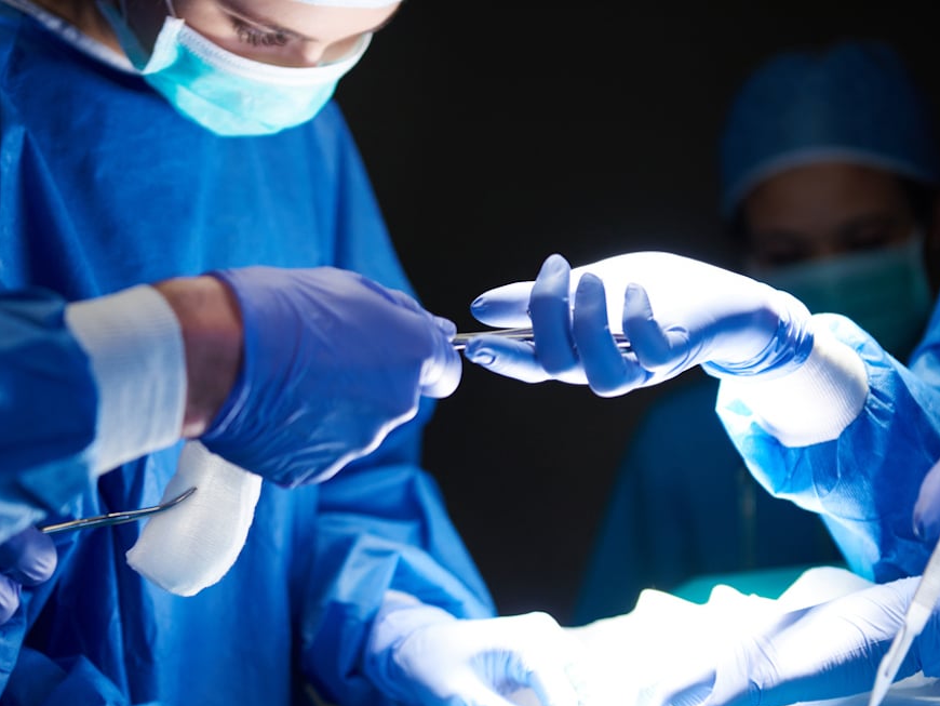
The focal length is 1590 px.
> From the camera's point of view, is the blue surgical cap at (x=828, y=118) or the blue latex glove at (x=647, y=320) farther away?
the blue surgical cap
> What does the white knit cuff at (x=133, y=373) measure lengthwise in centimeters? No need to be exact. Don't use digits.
eight centimetres
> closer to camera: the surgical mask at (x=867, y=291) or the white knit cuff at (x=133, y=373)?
the white knit cuff
